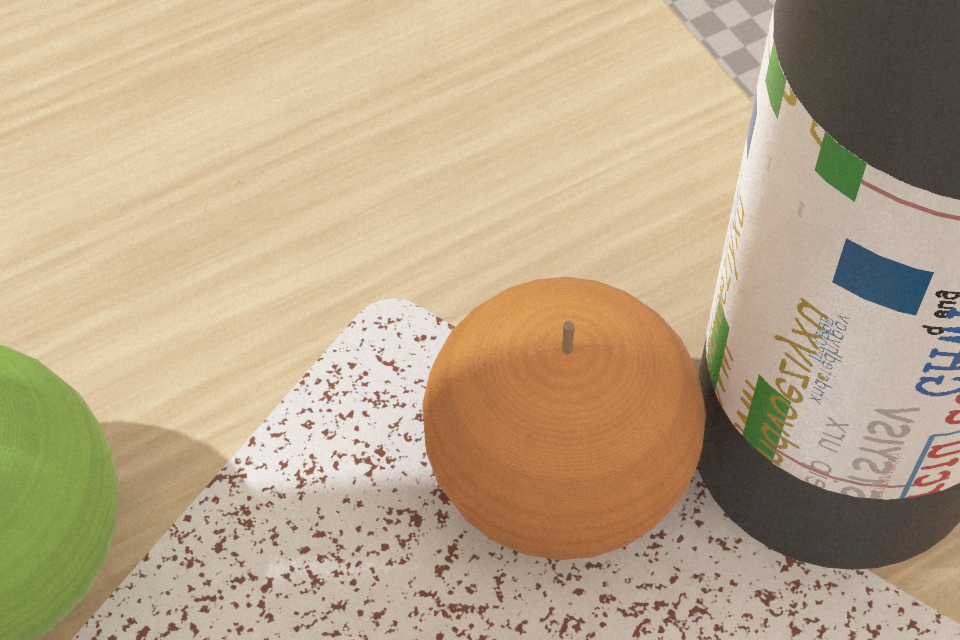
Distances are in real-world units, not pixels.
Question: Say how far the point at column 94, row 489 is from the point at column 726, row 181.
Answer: About 0.205 meters.

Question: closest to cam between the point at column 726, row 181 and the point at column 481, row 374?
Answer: The point at column 481, row 374.

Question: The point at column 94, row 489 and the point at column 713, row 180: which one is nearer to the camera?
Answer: The point at column 94, row 489.

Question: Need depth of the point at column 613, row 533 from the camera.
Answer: About 0.348 meters.

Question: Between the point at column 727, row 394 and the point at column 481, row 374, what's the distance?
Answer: About 0.058 meters.

